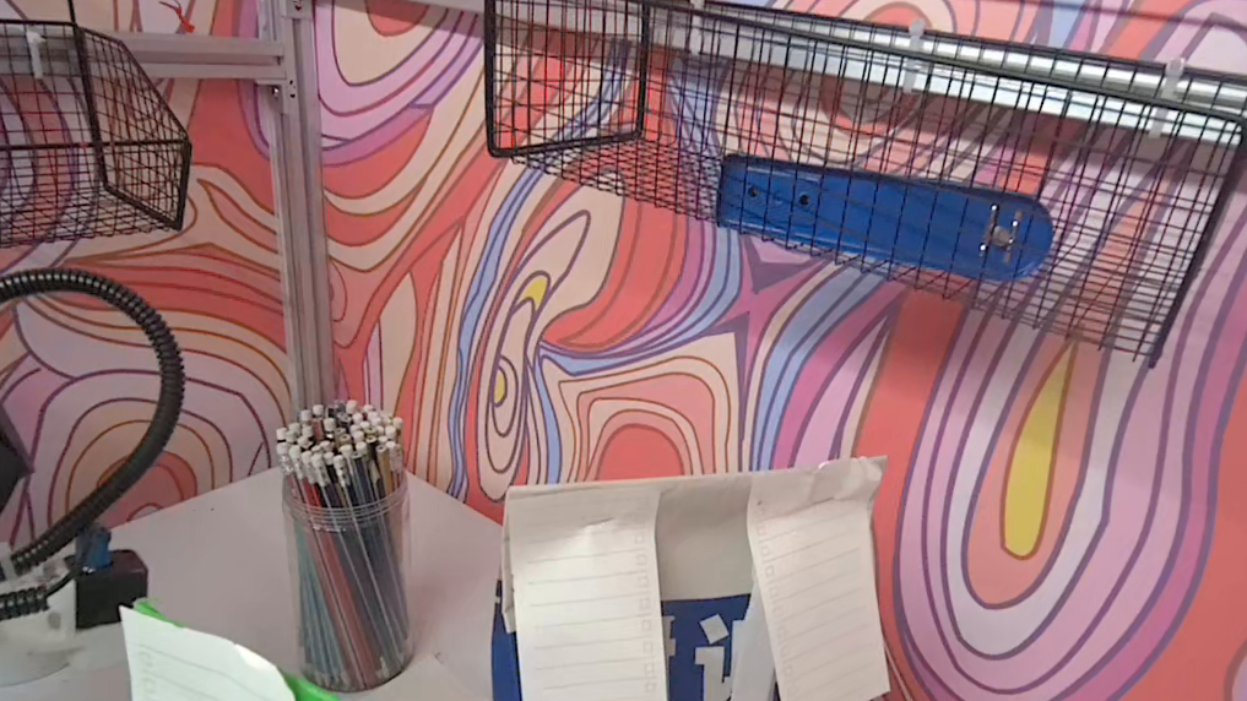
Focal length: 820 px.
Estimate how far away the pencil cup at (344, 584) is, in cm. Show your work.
Physical span ≈ 7.2 cm
Edge pixels: (296, 586), (402, 582)
Span in the image = √((402 - 296)² + (586 - 582)²) = 106 px
Distance from the camera = focal length × physical span / span in the image = 820 × 7.2 / 106 = 55.7 cm
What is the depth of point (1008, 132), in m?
0.491
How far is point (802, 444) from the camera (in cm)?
64.3
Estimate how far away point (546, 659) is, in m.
0.400
